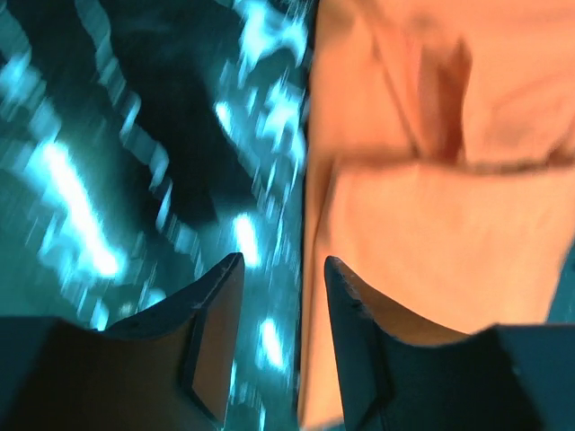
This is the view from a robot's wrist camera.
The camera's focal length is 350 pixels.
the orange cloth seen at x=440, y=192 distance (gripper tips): 0.10 m.
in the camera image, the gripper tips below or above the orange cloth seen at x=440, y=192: Below.
